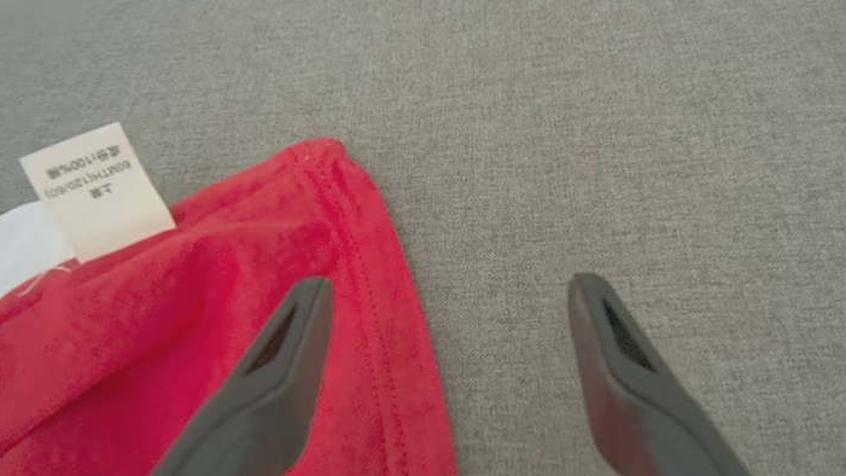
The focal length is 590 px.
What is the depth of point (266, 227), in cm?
16.7
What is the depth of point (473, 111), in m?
0.206
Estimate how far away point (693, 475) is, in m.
0.072
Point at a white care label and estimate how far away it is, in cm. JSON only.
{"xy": [85, 173], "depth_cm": 15.8}
